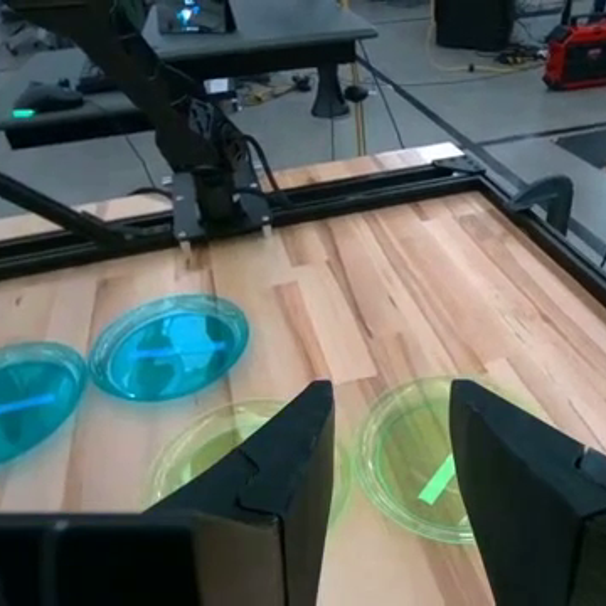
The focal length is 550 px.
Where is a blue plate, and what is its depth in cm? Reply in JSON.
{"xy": [170, 347], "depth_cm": 54.3}
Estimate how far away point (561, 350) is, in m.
0.512
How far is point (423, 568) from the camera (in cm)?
35.4
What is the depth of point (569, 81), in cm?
360.0
